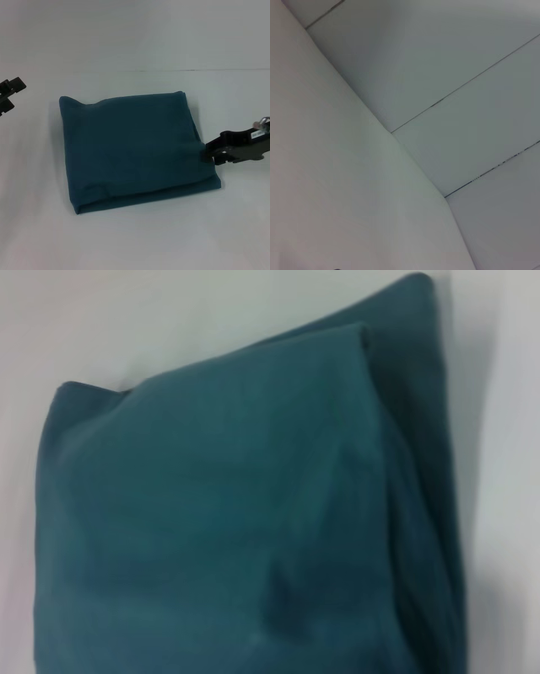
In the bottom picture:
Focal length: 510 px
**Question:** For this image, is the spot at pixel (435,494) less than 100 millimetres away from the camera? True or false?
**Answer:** False

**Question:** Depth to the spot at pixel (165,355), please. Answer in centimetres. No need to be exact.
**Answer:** 38 centimetres

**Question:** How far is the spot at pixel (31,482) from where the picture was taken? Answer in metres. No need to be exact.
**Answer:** 0.44 metres

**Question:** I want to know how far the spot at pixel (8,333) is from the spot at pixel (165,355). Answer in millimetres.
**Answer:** 264 millimetres

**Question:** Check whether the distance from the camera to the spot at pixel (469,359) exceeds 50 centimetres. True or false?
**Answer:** False

